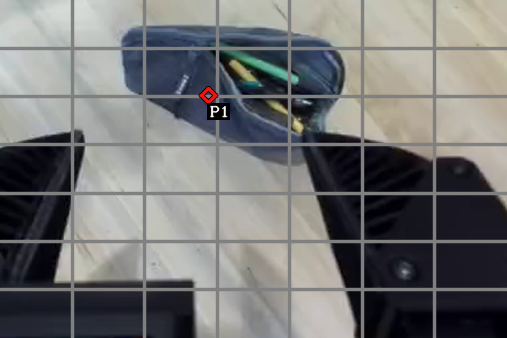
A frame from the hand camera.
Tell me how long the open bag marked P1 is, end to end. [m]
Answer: 0.227 m
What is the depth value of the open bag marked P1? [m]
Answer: 0.491 m
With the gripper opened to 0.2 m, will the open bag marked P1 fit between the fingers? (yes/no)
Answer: yes
